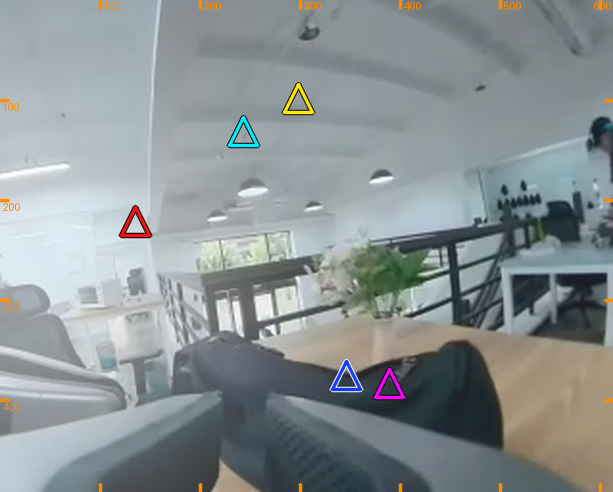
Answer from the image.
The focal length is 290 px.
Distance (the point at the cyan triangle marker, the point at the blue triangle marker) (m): 5.27
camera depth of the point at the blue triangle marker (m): 0.28
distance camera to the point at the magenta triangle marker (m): 0.24
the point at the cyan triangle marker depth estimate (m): 4.94
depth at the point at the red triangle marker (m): 4.72
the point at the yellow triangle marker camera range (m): 4.70
